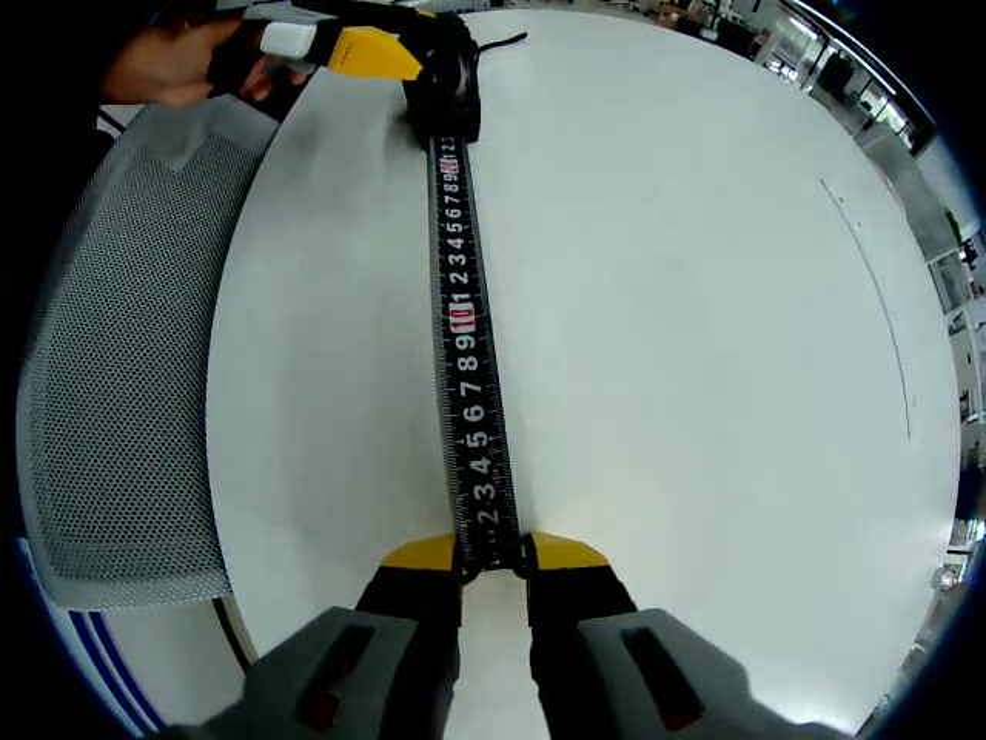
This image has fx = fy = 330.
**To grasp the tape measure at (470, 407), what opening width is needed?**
0.9 inches

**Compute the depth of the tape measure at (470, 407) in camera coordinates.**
4.8 inches

